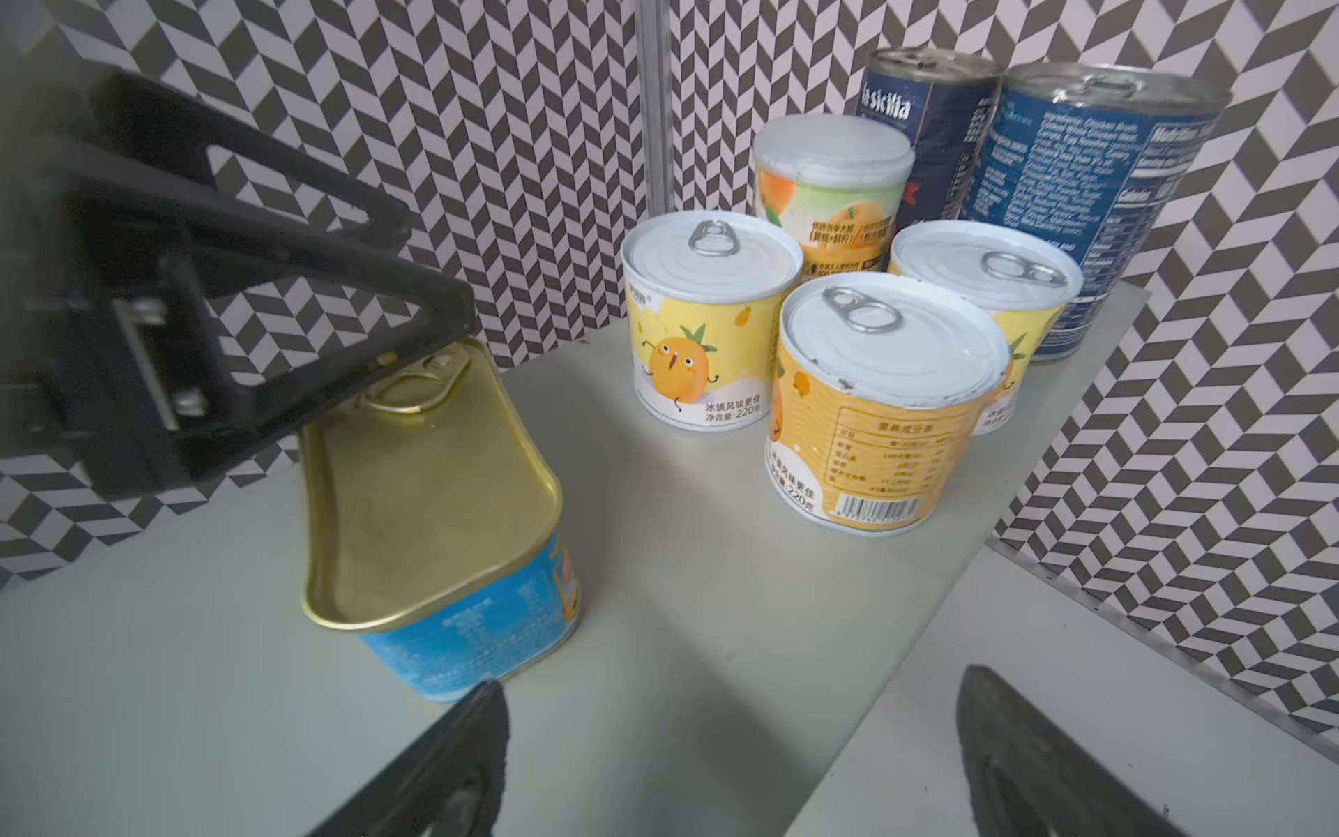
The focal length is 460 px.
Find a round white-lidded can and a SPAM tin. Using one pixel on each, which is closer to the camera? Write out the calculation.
Round white-lidded can: at (708, 266), depth ≈ 19.1 cm
SPAM tin: at (439, 568), depth ≈ 10.9 cm
Depths: 10.9 < 19.1
Answer: SPAM tin
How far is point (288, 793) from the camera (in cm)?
11.9
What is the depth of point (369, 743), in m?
0.127
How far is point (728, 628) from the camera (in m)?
0.152
